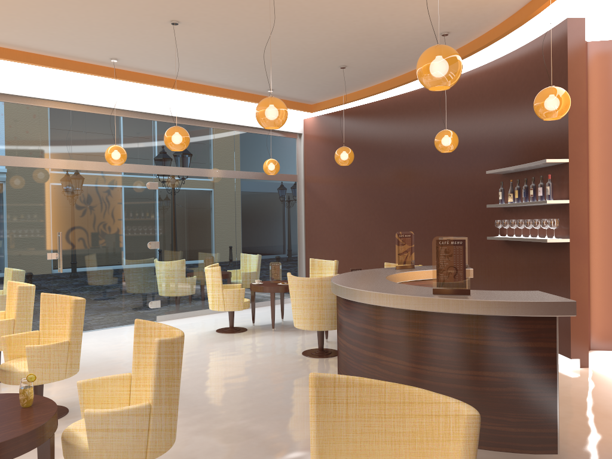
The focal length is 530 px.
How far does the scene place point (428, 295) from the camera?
3733mm

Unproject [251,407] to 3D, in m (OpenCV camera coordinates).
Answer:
(-0.48, 1.58, 4.69)

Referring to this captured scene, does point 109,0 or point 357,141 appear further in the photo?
point 357,141

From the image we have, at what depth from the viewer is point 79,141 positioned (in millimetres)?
8127

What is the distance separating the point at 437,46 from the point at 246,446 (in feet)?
10.1

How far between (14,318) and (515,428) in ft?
16.1

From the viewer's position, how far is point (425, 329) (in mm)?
3724

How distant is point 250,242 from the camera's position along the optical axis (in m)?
10.2

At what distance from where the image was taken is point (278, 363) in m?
6.16

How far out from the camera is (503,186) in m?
7.06

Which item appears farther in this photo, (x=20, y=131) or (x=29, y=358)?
(x=20, y=131)

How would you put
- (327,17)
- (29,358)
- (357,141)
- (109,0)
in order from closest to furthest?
(29,358), (109,0), (327,17), (357,141)

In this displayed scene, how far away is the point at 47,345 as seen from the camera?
169 inches

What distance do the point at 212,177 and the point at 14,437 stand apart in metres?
7.55

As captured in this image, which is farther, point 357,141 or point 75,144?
point 357,141

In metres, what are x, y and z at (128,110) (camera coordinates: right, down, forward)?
(-2.86, -1.93, 8.56)

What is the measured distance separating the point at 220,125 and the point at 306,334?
14.2 feet

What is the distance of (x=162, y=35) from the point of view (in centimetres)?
662

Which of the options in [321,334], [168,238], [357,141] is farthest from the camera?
[357,141]

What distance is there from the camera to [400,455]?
6.65ft

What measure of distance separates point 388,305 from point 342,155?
4.37 meters

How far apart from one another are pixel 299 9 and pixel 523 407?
4.59m

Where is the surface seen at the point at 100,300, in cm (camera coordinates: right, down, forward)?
(-323, 111, 833)
